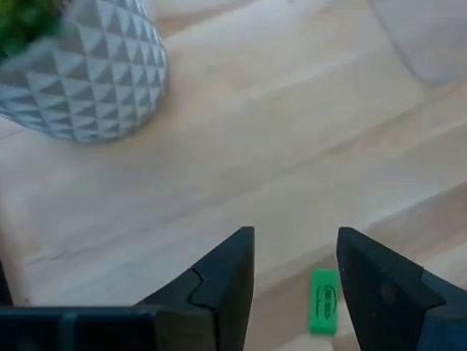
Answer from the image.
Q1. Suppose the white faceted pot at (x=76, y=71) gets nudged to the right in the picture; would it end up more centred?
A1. Yes

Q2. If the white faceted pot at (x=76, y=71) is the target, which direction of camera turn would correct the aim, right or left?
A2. Left

